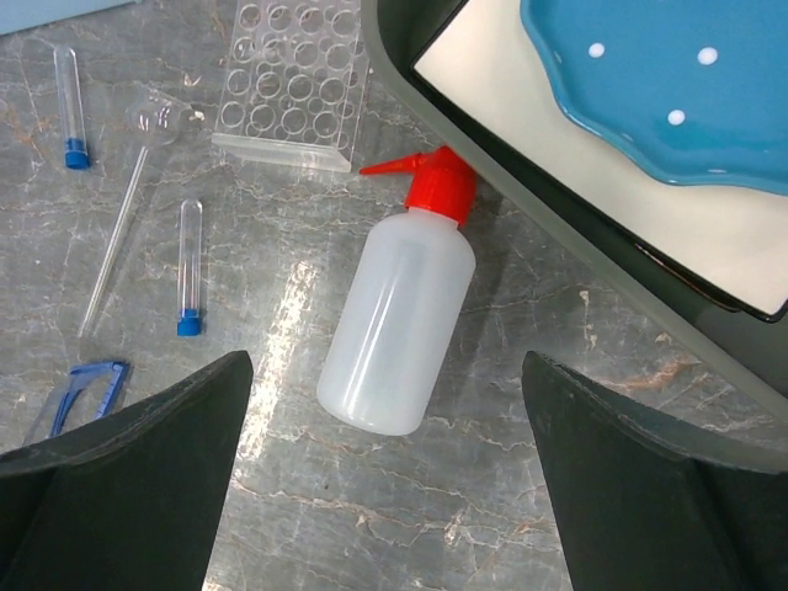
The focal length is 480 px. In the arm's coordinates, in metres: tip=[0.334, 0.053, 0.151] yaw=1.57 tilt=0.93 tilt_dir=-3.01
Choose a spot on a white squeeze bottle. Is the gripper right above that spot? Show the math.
White squeeze bottle: at (400, 320)
Spot straight below the gripper: (419, 348)
Gap right in the image ≈ -0.009 m
Gap up in the image ≈ 0.014 m
Image right, in the arm's axes = (cos(yaw), sin(yaw)) = (cos(1.57), sin(1.57)) = (0.001, 1.000)
Image up, in the arm's axes = (-sin(yaw), cos(yaw)) = (-1.000, 0.001)
Move = gap right * image right + gap up * image up = -0.009 * (0.001, 1.000) + 0.014 * (-1.000, 0.001) = (-0.014, -0.009) m
Goal = tip + move = (0.334, 0.053) + (-0.014, -0.009) = (0.320, 0.044) m
Distance to move = sqrt((-0.014)^2 + (-0.009)^2) = 0.017 m
Lined up (within 0.02 m)? 0.017 < 0.02, so yes
